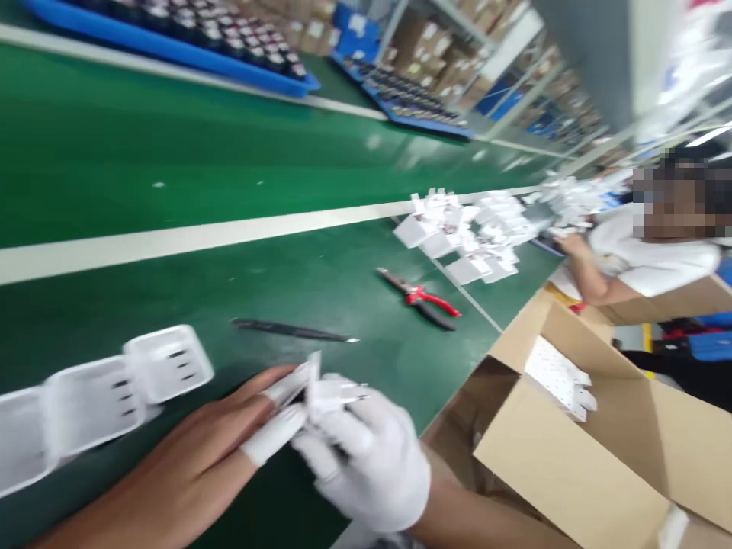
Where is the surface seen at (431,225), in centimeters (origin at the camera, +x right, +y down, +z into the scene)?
(11.9, -11.7, 41.6)

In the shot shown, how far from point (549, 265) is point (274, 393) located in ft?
2.48

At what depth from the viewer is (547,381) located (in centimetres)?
74.9

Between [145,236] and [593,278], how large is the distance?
103.5 centimetres

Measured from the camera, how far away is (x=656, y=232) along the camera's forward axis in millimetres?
566

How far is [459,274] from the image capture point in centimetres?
43.9

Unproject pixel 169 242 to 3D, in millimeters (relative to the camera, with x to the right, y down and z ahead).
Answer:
(-205, -45, 276)

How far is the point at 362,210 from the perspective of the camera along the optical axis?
42.4 cm

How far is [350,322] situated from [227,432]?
0.17 metres

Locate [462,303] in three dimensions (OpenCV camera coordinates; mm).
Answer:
(168, 68, 400)

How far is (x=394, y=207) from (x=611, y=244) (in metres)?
0.77

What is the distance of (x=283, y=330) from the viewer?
26.4 centimetres

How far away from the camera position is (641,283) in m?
0.61

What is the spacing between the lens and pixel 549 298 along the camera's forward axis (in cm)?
68.8

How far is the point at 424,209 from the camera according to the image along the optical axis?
387 millimetres

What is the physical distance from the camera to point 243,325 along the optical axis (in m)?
0.26
